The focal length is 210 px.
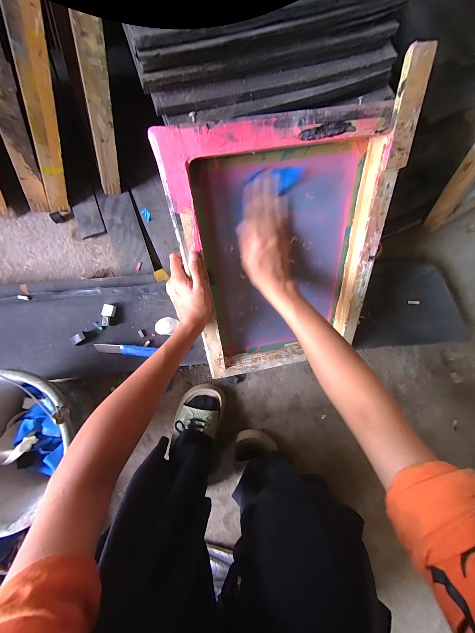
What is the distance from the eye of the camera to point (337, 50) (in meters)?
0.252

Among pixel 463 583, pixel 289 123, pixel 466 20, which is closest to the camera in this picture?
pixel 463 583

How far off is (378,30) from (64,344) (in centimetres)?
69.2

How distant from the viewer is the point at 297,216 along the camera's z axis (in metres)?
0.337

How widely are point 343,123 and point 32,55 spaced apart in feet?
1.382

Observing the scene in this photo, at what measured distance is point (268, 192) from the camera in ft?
1.000

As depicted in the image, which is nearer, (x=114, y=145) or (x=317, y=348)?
(x=317, y=348)

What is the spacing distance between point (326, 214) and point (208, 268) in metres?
0.207

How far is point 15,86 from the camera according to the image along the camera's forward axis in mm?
328

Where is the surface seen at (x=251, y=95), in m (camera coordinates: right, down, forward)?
(0.017, -0.264, 0.260)

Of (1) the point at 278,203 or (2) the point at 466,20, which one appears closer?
(1) the point at 278,203

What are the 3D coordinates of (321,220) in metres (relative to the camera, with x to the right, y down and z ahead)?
(0.136, -0.153, 0.346)

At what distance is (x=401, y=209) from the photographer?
1.758ft

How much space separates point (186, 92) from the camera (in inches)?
9.96

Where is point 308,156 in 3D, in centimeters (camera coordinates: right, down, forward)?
(9.7, -21.8, 29.6)

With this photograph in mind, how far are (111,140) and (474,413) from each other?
1.098 m

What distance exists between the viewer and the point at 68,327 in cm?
46.1

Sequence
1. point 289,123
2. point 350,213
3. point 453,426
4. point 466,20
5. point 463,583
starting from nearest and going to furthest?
point 463,583, point 289,123, point 350,213, point 466,20, point 453,426

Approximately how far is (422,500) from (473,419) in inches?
26.07

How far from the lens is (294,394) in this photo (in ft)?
1.753

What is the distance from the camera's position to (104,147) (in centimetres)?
43.4

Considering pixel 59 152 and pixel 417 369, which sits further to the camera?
pixel 417 369

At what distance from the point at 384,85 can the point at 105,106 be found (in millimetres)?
434
